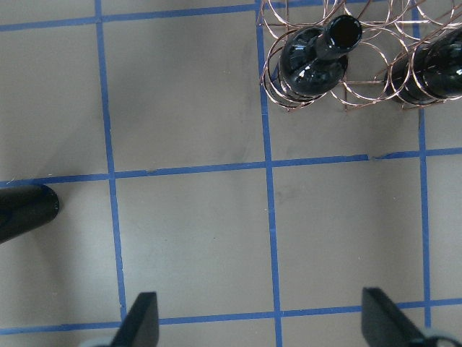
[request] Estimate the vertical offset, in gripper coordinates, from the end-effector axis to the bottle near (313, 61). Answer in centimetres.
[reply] It's 15.2 cm up.
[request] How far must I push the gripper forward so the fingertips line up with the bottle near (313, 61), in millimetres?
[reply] 180 mm more.
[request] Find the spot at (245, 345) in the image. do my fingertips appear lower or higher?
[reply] In the image, the fingertips appear higher than the spot at (245, 345).
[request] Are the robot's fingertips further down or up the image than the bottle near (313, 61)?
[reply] The robot's fingertips are further down in the image.
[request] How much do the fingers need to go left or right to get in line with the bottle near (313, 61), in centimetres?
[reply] Roughly 6.6 cm right for the bottle near (313, 61).
